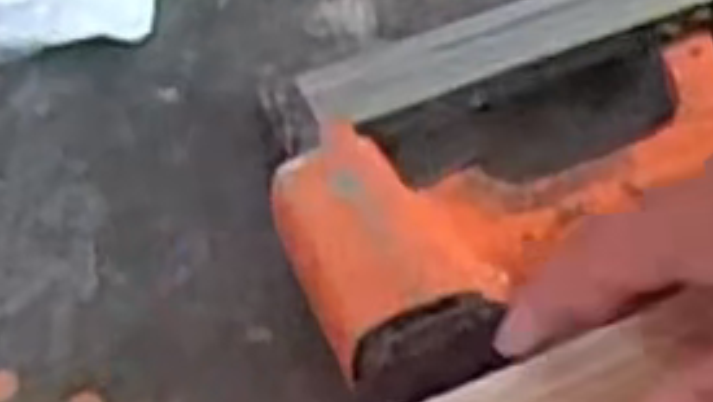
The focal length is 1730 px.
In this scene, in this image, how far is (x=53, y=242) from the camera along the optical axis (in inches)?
25.92

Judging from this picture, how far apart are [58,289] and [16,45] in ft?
0.39

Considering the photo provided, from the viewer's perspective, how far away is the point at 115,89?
70.5 centimetres

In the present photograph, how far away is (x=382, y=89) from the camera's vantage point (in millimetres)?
675

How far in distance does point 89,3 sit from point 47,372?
0.16m

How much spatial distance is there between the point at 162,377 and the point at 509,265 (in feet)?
0.43

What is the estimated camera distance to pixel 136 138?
689 mm

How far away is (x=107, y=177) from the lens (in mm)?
673

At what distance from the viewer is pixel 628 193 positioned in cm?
60.0

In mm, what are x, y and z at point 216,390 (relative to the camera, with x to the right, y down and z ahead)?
(-50, 67, 620)

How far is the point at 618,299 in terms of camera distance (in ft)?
1.65

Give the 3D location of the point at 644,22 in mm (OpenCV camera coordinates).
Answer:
(114, -71, 684)

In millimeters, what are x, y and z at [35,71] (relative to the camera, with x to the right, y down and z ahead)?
(-130, -52, 711)

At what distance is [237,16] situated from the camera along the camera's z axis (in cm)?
72.7

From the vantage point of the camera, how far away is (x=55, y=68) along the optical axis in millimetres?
710
